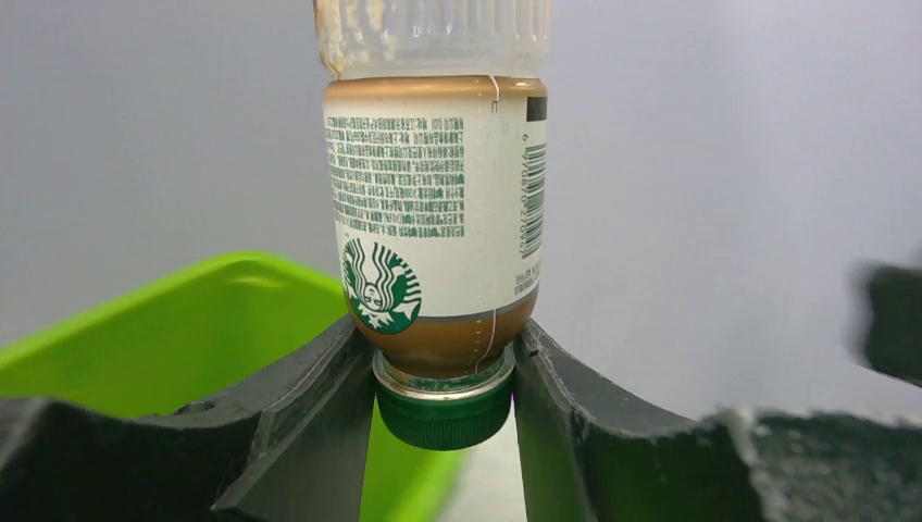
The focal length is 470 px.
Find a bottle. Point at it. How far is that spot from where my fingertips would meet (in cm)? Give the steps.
Where the fingertips would meet: at (442, 320), depth ≈ 14.9 cm
Bottle: at (436, 92), depth ≈ 8.7 cm
Forward = object depth − fingertip depth = 8.7 − 14.9 = -6.2 cm
Right of the fingertips ≈ 0.1 cm
Down from the fingertips ≈ -4.9 cm
Straight-line distance = √(forward² + right² + down²) = √((-6.2)² + 0.1² + (-4.9)²) = 7.9 cm
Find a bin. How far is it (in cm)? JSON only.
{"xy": [148, 352], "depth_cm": 40.2}
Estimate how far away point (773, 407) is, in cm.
66.1
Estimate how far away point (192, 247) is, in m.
0.652
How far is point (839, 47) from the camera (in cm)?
53.7
